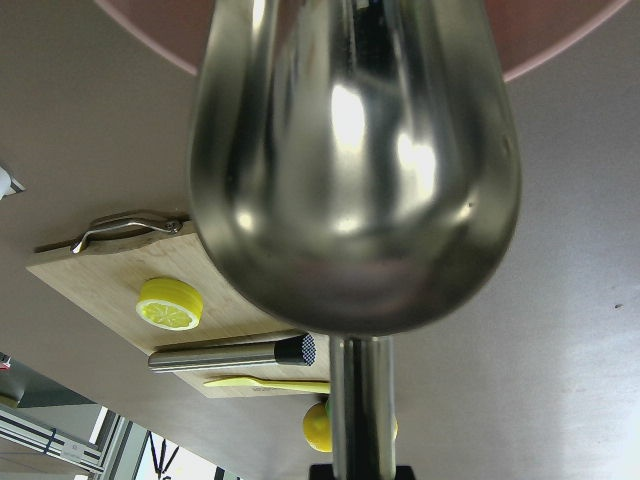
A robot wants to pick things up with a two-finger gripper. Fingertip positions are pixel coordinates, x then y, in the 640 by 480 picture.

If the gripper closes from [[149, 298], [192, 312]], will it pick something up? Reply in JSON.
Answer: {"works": false, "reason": "too_narrow"}

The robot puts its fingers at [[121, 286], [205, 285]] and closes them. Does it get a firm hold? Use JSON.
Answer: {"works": false, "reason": "slips"}

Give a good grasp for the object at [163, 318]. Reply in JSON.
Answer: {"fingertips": [[130, 288], [213, 312]]}

